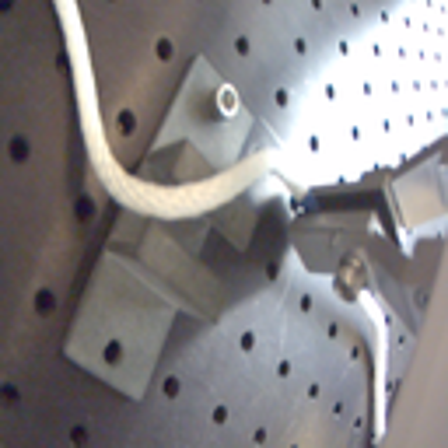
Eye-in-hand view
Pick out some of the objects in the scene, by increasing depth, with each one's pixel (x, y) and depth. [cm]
- white cable: [127, 190]; 8.9 cm
- gray metal bracket: [145, 274]; 9.8 cm
- metal bolt: [225, 99]; 12.7 cm
- white cable: [379, 344]; 19.8 cm

